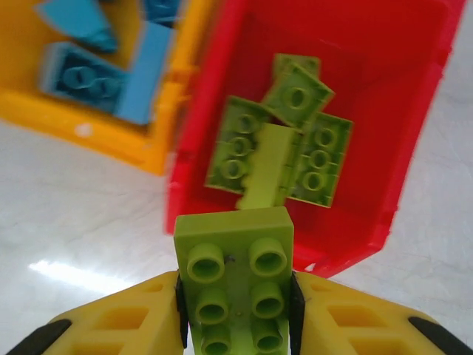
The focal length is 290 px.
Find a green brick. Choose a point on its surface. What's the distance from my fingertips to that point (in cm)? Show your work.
Where the fingertips would meet: at (237, 288), depth ≈ 9.3 cm
Green brick: at (235, 254), depth ≈ 7.8 cm
Ahead = object depth - fingertip depth = 7.8 - 9.3 = -1.5 cm
Right of the fingertips ≈ -0.1 cm
Down from the fingertips ≈ -1.5 cm
Distance = √(ahead² + right² + down²) = √((-1.5)² + (-0.1)² + (-1.5)²) = 2.1 cm
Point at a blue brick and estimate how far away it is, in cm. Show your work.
Position in the image: (76, 75)
Opposite edges: (76, 101), (90, 53)
Apparent size = √((90 - 76)² + (101 - 53)²) = 50 px
True size ≈ 3.1 cm
Depth = focal length · true size / apparent size = 290 · 3.1 / 50 = 18.0 cm
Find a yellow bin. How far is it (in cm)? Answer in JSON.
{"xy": [143, 147], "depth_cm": 17.9}
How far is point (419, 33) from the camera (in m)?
0.157
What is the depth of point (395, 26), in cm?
16.4
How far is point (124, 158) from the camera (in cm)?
19.0
